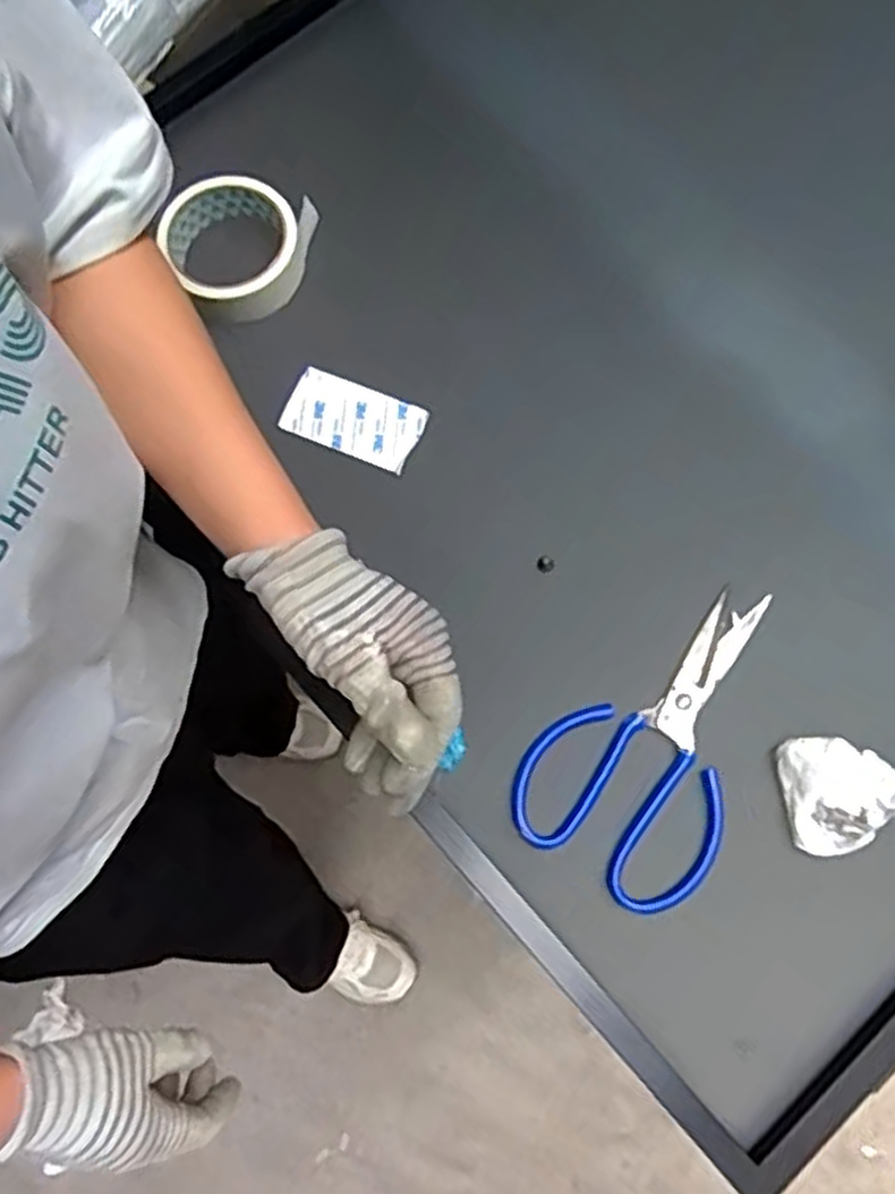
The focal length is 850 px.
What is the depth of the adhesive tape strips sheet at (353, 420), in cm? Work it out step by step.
Edges: (290, 394), (418, 444)
Physical span: about 9.0 cm
Apparent span = sqrt((418 - 290)^2 + (444 - 394)^2) = 137 px
Distance from the camera = focal length * physical span / apparent span = 850 * 9.0 / 137 = 55.8 cm
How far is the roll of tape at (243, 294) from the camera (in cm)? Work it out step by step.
Edges: (156, 239), (313, 239)
Physical span: about 10.5 cm
Apparent span = 313 - 156 = 157 px
Distance from the camera = focal length * physical span / apparent span = 850 * 10.5 / 157 = 56.8 cm
